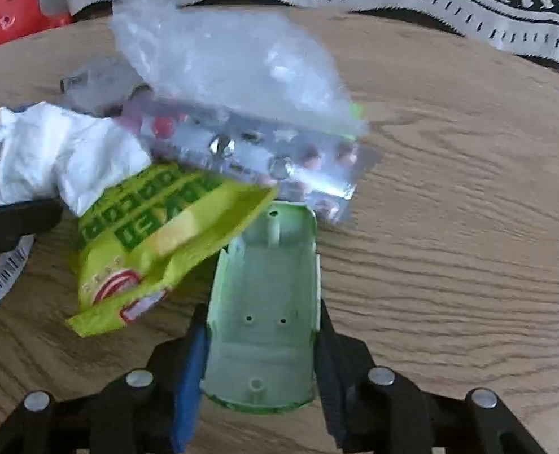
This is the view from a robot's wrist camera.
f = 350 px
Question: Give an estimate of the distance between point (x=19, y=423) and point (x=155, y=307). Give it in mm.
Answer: approx. 91 mm

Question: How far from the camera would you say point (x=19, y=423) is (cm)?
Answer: approx. 5.0 cm

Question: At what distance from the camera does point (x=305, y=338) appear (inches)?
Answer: approx. 4.1 in

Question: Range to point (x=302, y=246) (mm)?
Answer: approx. 131 mm

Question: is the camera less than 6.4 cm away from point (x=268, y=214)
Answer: no

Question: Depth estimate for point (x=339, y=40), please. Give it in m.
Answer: approx. 0.281 m

